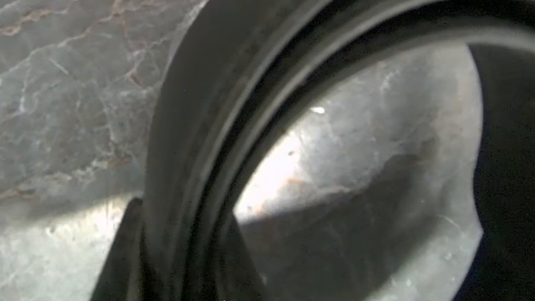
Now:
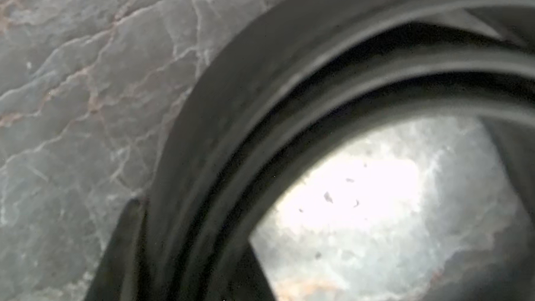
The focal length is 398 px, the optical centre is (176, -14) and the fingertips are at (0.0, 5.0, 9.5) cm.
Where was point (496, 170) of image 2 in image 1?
[432, 91]
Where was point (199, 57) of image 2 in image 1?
out of view
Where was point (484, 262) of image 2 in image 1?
[412, 165]
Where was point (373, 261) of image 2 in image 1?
[332, 160]
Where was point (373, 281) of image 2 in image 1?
[330, 176]
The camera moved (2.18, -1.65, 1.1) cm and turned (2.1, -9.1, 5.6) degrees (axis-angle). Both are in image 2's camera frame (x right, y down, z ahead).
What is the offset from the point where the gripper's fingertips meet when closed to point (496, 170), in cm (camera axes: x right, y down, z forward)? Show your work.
Match in image 1: (432, 91)
Lens distortion: small
Corrected for the turn = (432, 91) rotated by (-2.1, 9.1, -5.6) degrees = (548, 89)
Shift in y = 89 - 170 = -81 px
Pixels from centre = 89 - (-14) = 103 px
Depth = (focal length * move down - pixels from centre * move ahead) / shift = (398 * (-1.65) - 103 * 1.1) / (-81) = (-656.7 - 113.3) / (-81) = -770 / (-81) = 9.5 cm
Right of the camera ~ 7.7 cm
Down from the camera ~ 4.1 cm
From the fingertips = (right, down, depth) - fingertips = (7.7, 4.1, 9.5) - (0.0, 5.0, 9.5) = (7.7, -0.9, 0.0) cm
Between the fingers? no
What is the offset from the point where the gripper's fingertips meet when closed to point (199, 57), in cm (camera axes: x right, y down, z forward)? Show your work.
Match in image 1: out of view, so can't triangulate
Depth by eye ~ 9.6 cm
Right of the camera = (x - centre x) * depth / focal length = (199 - 176) * 9.6 / 398 = 0.6 cm
Down from the camera = (y - centre y) * depth / focal length = (57 - (-14)) * 9.6 / 398 = 1.7 cm
From the fingertips = (right, down, depth) - fingertips = (0.6, 1.7, 9.6) - (0.0, 5.0, 9.5) = (0.6, -3.3, 0.1) cm
Between the fingers? no
